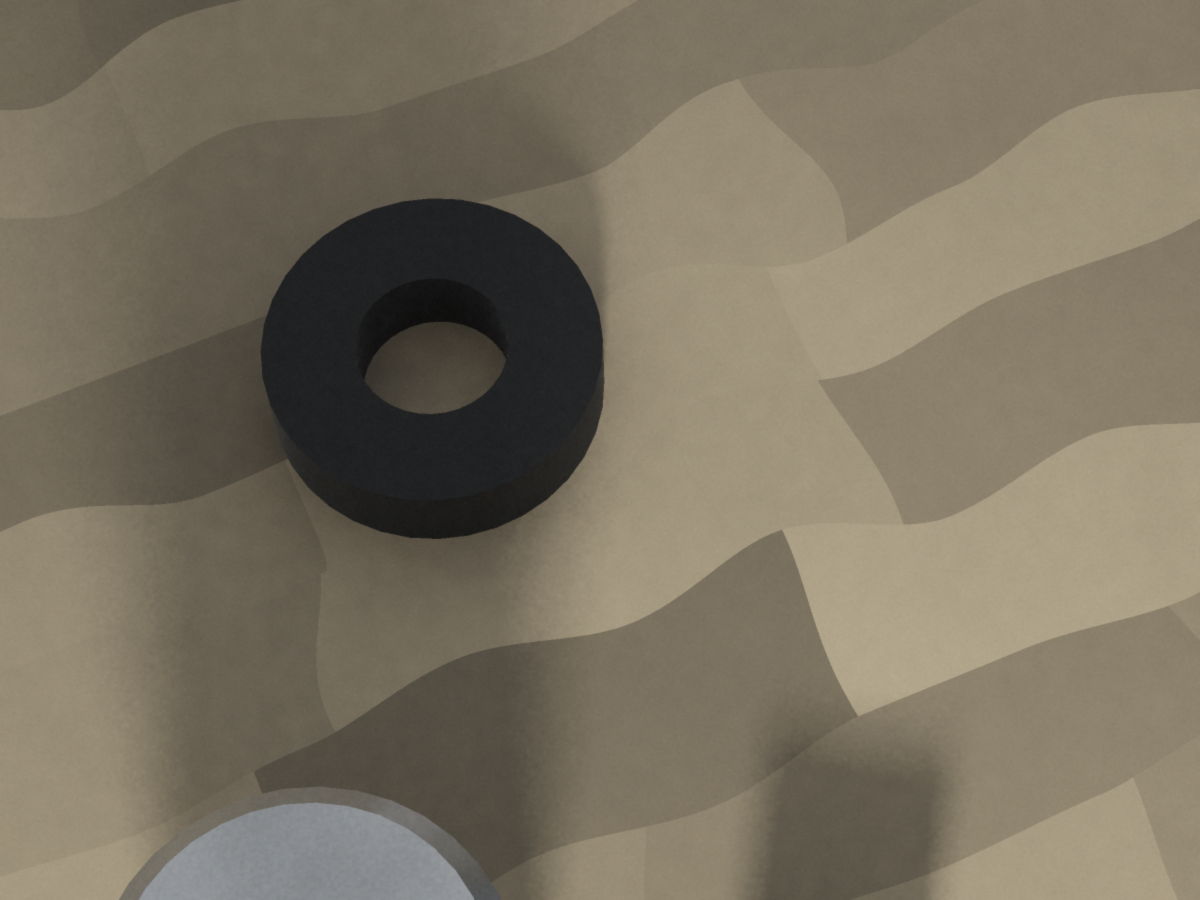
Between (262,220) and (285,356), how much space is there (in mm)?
49

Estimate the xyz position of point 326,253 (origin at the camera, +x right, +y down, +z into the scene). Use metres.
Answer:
(-0.058, -0.042, 0.602)

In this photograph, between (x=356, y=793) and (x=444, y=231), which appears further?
(x=444, y=231)

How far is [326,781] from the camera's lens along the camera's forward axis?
22.45 inches

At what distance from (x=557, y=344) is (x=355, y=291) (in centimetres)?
4.5

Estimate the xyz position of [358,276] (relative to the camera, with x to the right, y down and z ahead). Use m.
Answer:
(-0.051, -0.037, 0.599)

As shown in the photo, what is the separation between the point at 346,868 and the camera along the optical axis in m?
0.43

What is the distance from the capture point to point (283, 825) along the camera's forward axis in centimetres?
43.8

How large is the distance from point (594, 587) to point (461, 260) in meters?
0.07

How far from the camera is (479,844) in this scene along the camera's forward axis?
564 mm

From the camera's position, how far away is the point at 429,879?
17.09 inches

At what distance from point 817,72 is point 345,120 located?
10.7cm

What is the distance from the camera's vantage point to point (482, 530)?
59.3cm

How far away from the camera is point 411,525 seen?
588mm

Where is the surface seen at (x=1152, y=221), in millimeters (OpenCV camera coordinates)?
(121, -50, 624)

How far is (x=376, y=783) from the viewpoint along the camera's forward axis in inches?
22.43

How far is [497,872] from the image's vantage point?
56.1 cm

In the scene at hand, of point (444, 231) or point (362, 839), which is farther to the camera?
point (444, 231)

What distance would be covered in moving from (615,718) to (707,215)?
120 mm

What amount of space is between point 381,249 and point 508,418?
0.160ft

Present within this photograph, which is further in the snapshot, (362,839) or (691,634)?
(691,634)
